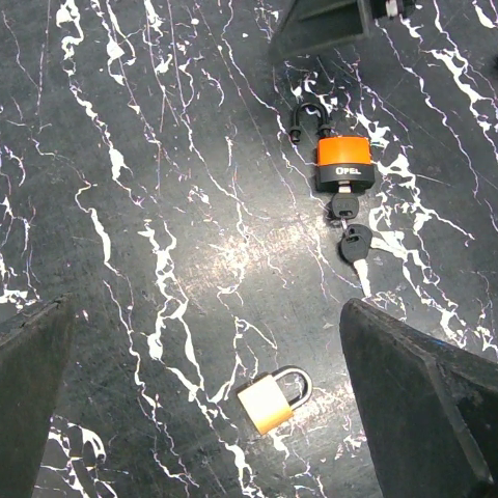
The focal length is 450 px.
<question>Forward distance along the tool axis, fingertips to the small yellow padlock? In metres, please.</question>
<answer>around 0.05 metres</answer>
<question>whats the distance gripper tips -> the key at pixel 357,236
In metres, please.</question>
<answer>around 0.26 metres</answer>
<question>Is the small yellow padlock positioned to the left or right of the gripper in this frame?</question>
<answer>right</answer>
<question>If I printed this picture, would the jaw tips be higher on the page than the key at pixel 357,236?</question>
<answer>no</answer>
